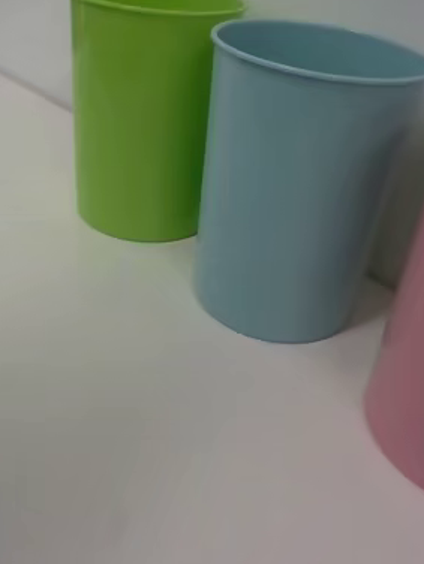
The depth gap between the spot at (x=129, y=501) and the farther spot at (x=2, y=267) is 17.7 cm.
In this image, the depth of the spot at (x=261, y=189) is roughly 41.7 cm.
Of the spot at (x=387, y=283) and the spot at (x=321, y=507), the one with the larger depth is the spot at (x=387, y=283).
From where the picture was taken, the spot at (x=80, y=391) is about 42.1 cm away.
The image puts the spot at (x=57, y=274) at a depth of 53.2 cm.
The vector from the spot at (x=387, y=283) to the spot at (x=261, y=189) has a length of 22.1 cm.
